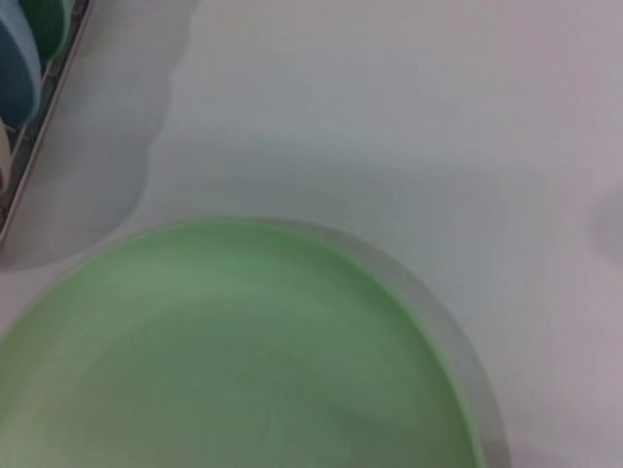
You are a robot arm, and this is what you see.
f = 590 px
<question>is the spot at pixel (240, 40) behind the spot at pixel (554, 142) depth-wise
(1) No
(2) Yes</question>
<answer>(2)</answer>
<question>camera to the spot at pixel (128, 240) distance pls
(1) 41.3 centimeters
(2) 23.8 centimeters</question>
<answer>(2)</answer>
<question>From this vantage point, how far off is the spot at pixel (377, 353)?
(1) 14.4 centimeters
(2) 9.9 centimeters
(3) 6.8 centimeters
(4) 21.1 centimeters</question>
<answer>(4)</answer>
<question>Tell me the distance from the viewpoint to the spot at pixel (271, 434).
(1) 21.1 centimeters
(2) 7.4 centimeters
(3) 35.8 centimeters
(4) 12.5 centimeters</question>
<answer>(1)</answer>
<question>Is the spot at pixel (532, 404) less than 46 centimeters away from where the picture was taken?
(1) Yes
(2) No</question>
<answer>(1)</answer>
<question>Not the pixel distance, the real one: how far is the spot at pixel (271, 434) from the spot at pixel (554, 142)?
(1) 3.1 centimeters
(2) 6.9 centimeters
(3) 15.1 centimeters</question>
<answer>(3)</answer>
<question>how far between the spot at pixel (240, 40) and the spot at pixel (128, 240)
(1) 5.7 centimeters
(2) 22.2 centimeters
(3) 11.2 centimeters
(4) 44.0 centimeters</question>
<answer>(3)</answer>
